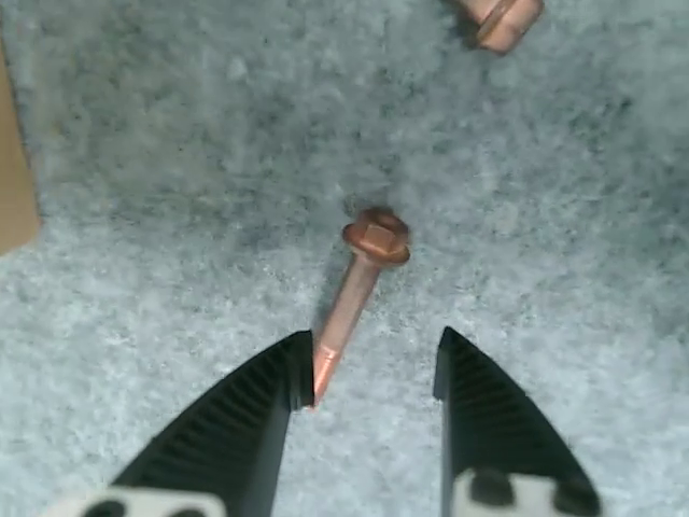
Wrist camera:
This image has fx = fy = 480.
Depth estimate for the surface at (350, 415), please. In cm, please. Answer in a sentence. Answer: The camera is separated from the surface at (350, 415) by 17.6 cm.
What's the distance from my viewpoint to the copper bolt at pixel (360, 288), in cm? Answer in a sentence. Answer: The camera is separated from the copper bolt at pixel (360, 288) by 14.7 cm.
So how far away from us is the surface at (392, 298) in this picture, in cm? Answer in a sentence. Answer: The surface at (392, 298) lies at roughly 15.8 cm from the camera.
Which one's further back, the surface at (570, 475) or the surface at (41, 456)? Answer in a sentence. Answer: Given the surface at (570, 475) and the surface at (41, 456), the farther one from the lens is the surface at (41, 456).
The surface at (116, 175) — depth, in cm? Answer in a sentence. Answer: The depth of the surface at (116, 175) is 15.1 cm.
In this picture, how far from the camera is the surface at (427, 257), in cm? Answer in a sentence. Answer: The distance between the lens and the surface at (427, 257) is 15.2 cm.
From this vantage point, how far off is the surface at (140, 93), in cm? Answer in a sentence. Answer: The estimated depth of the surface at (140, 93) from the camera is 14.1 cm.
